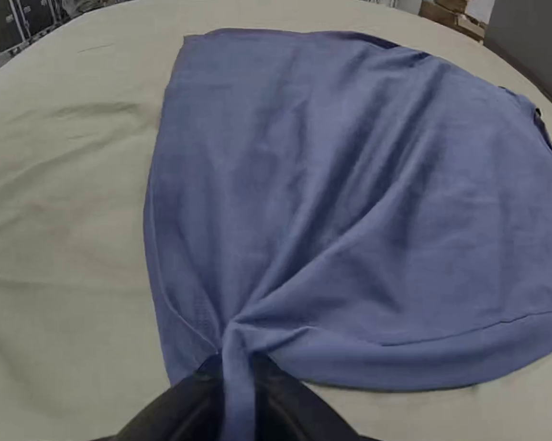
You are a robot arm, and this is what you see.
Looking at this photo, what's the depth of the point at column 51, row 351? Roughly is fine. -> That's 11 centimeters.
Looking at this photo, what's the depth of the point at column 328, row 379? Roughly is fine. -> That's 15 centimeters.
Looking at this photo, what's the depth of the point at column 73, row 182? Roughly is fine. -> That's 17 centimeters.
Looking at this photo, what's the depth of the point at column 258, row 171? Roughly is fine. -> That's 19 centimeters.
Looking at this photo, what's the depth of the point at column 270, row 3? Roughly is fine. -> That's 62 centimeters.
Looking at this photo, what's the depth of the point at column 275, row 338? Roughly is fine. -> That's 15 centimeters.
